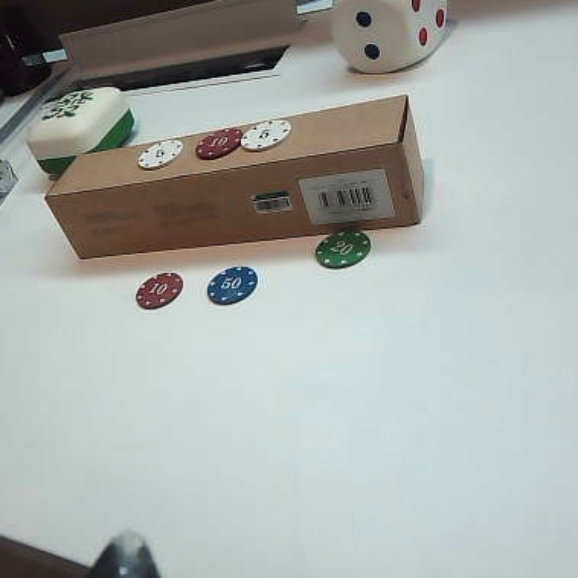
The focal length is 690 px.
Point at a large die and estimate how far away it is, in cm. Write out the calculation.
Pixel: (391, 12)
Edges: (331, 13), (447, 13)
Span in the image = 447 - 331 = 116 px
Physical span: about 10.7 cm
Distance from the camera = focal length * physical span / span in the image = 690 * 10.7 / 116 = 63.6 cm
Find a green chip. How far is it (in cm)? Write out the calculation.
Pixel: (343, 247)
Edges: (316, 250), (371, 250)
Span in the image = 371 - 316 = 55 px
Physical span: about 3.8 cm
Distance from the camera = focal length * physical span / span in the image = 690 * 3.8 / 55 = 47.7 cm
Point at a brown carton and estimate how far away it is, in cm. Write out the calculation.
Pixel: (234, 180)
Edges: (224, 129), (245, 241)
Span in the image = sqrt((245 - 224)^2 + (241 - 129)^2) = 114 px
Physical span: about 8.8 cm
Distance from the camera = focal length * physical span / span in the image = 690 * 8.8 / 114 = 53.3 cm
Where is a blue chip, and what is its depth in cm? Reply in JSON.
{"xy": [234, 282], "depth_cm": 50.2}
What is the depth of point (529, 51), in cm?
59.5
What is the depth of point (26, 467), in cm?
44.1
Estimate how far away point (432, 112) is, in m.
0.578
